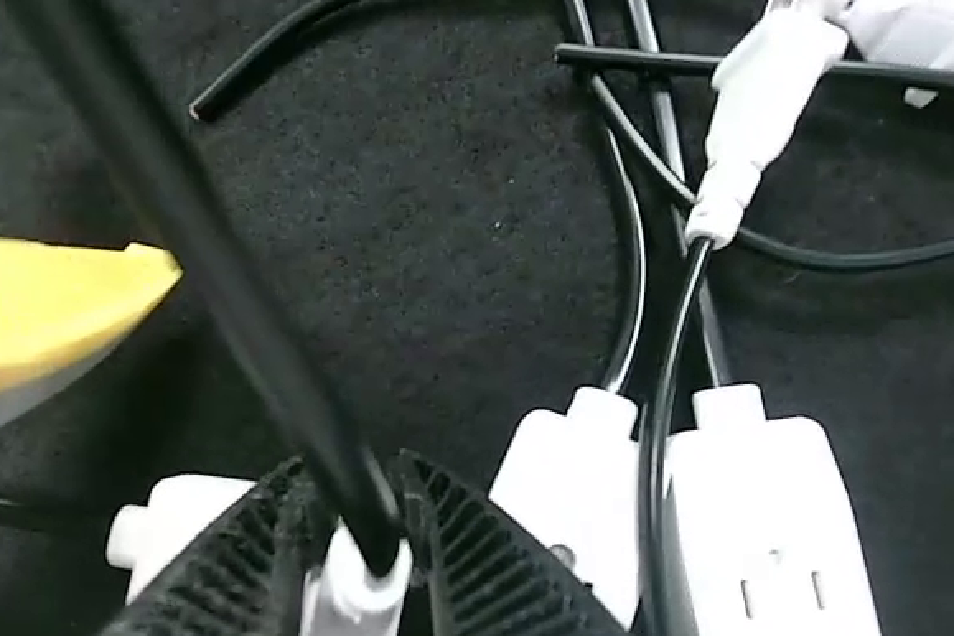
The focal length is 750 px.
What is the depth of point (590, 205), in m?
0.16
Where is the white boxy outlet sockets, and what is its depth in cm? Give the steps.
Location: (773, 559)
Opposite edges: (667, 570), (859, 538)
Size in pixels = √((859 - 667)² + (570 - 538)²) = 195 px
Physical size ≈ 3.4 cm
Distance = focal length × physical size / size in pixels = 750 × 3.4 / 195 = 13.1 cm
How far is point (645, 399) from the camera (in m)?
0.15
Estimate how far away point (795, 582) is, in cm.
13.4
